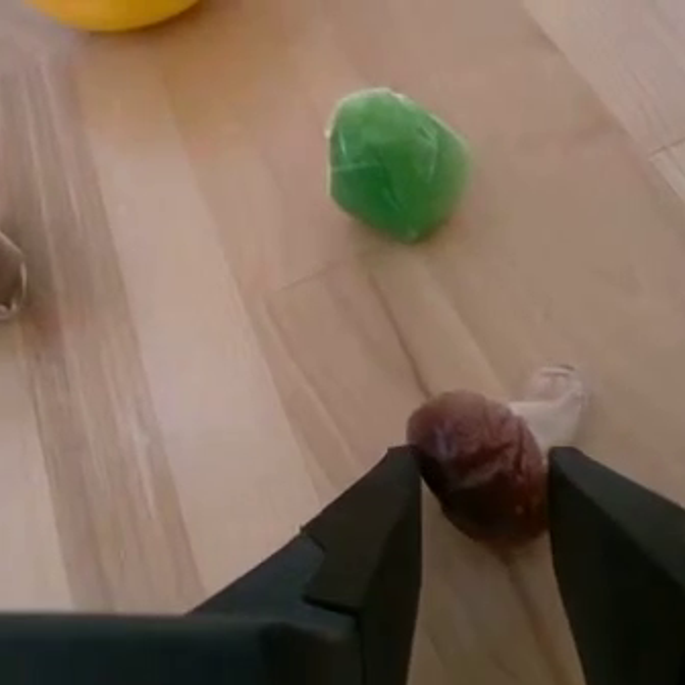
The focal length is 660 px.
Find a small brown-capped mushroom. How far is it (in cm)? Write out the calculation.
Position in the image: (480, 467)
Edges: (491, 398), (524, 541)
Apparent size = sqrt((524 - 491)^2 + (541 - 398)^2) = 147 px
Real size: about 2.4 cm
Distance = focal length * real size / apparent size = 660 * 2.4 / 147 = 10.8 cm
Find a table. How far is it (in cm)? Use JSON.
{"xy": [176, 469], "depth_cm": 12.5}
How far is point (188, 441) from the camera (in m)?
0.13
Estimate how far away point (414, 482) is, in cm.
9.3
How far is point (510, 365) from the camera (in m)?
0.13
